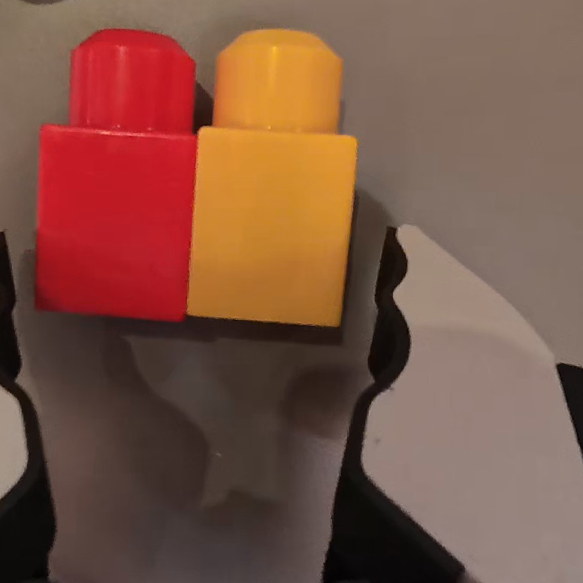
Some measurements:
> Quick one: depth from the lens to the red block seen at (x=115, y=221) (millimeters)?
118 mm
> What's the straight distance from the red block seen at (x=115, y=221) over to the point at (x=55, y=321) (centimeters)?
5 cm
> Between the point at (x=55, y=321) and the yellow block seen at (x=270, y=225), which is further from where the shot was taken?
the point at (x=55, y=321)
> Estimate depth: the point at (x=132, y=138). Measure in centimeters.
12 cm
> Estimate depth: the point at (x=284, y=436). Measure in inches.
6 in
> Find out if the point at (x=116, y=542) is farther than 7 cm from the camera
yes
